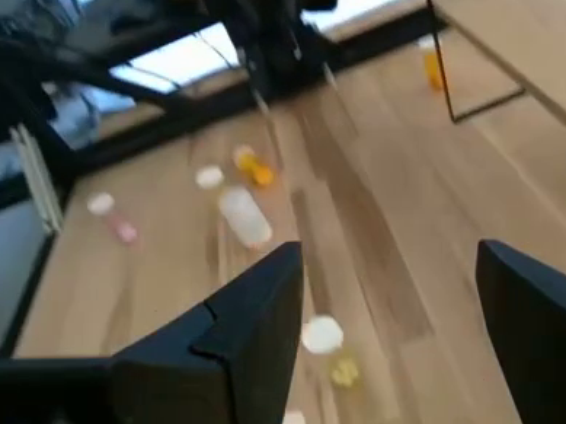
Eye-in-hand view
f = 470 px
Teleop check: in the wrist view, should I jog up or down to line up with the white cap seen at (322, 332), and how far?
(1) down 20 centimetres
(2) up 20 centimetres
1
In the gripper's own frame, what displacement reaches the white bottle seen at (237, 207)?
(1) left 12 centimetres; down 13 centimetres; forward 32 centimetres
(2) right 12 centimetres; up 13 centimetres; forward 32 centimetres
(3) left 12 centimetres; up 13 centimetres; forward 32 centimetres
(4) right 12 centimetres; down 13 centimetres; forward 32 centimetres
1
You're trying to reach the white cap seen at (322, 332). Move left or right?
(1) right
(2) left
2
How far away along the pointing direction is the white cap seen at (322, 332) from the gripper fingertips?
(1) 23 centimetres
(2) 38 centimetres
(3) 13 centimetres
1
